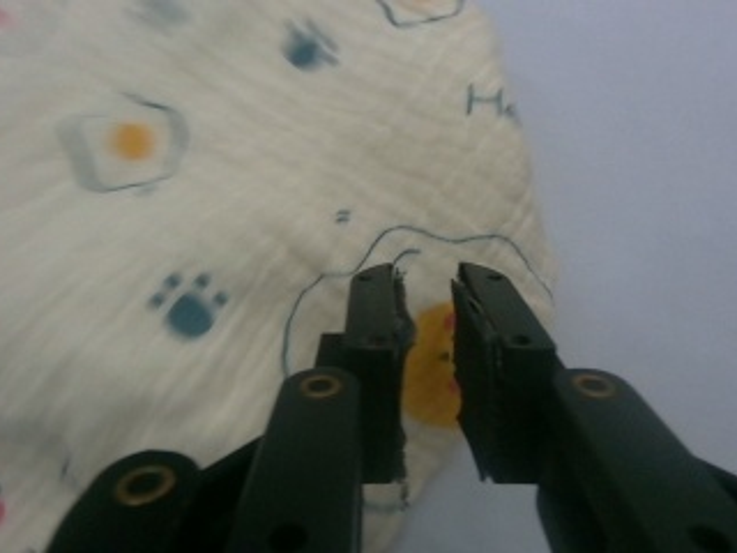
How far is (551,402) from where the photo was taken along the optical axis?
0.232 feet

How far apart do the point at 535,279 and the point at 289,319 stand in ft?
0.258

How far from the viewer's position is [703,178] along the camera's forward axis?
0.177 metres

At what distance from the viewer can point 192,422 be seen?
11.8cm

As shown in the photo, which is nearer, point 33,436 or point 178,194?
point 33,436

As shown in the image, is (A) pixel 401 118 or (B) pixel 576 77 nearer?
(A) pixel 401 118

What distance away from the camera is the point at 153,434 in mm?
115

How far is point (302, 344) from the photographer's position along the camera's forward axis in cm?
13.1

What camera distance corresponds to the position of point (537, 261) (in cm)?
16.0

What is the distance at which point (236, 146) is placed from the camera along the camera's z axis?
0.163 metres

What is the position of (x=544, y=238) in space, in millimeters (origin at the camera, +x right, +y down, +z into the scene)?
(59, -13, 166)

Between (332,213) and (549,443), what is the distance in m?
0.094

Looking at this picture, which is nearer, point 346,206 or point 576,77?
point 346,206

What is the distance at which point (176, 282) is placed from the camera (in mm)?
136

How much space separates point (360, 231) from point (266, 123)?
54mm

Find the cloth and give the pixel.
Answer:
[130,231]

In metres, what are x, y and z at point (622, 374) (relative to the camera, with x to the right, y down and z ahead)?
(0.076, 0.029, 0.147)

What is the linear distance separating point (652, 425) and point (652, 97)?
0.595ft
